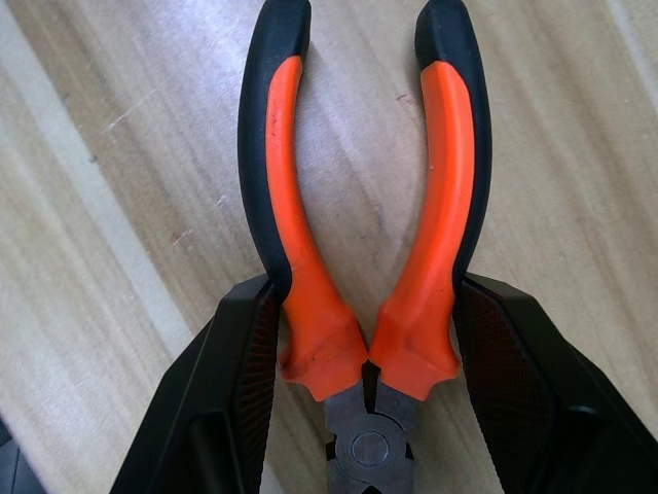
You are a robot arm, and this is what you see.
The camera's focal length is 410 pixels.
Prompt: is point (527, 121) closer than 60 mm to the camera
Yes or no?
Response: no

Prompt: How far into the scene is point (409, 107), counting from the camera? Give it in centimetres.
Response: The camera is 11 cm from point (409, 107).

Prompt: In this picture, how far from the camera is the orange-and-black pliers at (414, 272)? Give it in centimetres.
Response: The camera is 10 cm from the orange-and-black pliers at (414, 272).

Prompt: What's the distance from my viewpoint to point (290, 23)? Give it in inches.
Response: Roughly 4 in.

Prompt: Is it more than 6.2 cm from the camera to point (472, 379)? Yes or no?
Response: yes

